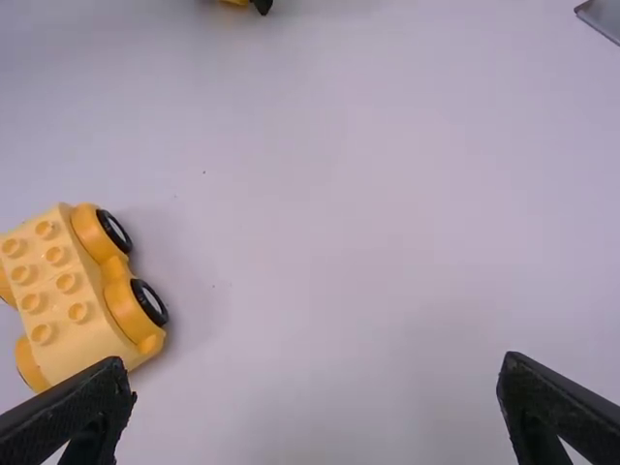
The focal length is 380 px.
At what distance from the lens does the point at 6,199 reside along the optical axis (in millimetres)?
237

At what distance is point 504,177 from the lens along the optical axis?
0.735ft

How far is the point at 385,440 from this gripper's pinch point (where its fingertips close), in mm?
100

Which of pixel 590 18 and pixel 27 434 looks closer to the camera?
pixel 27 434

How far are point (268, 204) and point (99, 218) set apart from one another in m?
0.090

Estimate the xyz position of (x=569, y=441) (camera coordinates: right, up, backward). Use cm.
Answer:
(4.7, -3.8, -6.9)

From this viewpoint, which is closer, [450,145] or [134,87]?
[450,145]

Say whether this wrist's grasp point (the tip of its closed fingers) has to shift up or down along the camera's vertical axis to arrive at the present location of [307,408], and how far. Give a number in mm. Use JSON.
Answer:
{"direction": "down", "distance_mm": 46}

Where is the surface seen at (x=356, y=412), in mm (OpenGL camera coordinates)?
(21, -81, -176)

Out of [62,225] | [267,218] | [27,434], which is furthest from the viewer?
[267,218]

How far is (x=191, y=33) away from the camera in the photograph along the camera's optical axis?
0.957ft

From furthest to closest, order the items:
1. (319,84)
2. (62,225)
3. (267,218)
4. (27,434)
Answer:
1. (319,84)
2. (267,218)
3. (62,225)
4. (27,434)

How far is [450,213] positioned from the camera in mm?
216

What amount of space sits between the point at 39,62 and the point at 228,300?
0.249 meters

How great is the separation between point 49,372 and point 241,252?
0.102m

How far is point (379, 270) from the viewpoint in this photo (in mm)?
204

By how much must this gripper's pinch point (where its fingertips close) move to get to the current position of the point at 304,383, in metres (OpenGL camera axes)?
(-0.004, -0.035, -0.088)

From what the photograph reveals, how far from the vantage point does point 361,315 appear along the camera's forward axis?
195mm

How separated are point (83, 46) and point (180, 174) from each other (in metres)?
0.155

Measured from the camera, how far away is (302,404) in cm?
17.9

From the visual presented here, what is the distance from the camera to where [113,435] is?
0.291 feet

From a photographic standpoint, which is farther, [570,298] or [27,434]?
[570,298]

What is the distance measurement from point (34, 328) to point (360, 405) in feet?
0.480

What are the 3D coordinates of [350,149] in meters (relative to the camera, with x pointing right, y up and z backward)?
(0.024, 0.055, -0.238)

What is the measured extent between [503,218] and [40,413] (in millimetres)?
218

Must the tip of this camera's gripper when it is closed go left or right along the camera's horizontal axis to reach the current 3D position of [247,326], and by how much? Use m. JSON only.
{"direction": "left", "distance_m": 0.033}

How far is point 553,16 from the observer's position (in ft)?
0.915
